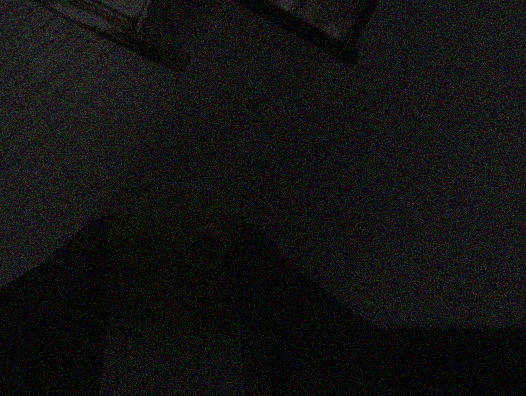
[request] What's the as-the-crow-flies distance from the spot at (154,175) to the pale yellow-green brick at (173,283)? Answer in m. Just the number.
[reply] 0.03
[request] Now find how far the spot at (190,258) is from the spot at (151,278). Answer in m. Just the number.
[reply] 0.01
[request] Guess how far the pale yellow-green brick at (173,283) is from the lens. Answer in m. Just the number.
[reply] 0.13
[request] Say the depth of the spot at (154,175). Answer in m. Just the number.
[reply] 0.15
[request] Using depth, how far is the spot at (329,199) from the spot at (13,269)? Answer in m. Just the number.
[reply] 0.09
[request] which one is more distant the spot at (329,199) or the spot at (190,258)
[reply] spot at (329,199)
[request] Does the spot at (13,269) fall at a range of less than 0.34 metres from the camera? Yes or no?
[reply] yes
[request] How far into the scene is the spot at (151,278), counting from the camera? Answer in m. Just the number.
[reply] 0.13
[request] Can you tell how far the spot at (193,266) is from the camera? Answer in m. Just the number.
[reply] 0.13
